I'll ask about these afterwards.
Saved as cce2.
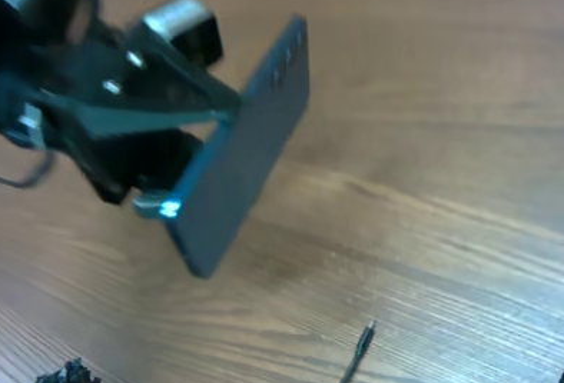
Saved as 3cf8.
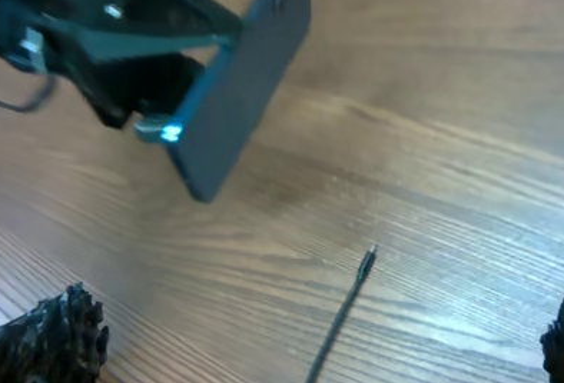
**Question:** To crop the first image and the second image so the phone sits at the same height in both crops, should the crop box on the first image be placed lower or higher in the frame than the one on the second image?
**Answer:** Lower.

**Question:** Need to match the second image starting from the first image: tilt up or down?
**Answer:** Down.

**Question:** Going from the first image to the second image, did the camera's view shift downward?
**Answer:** Yes.

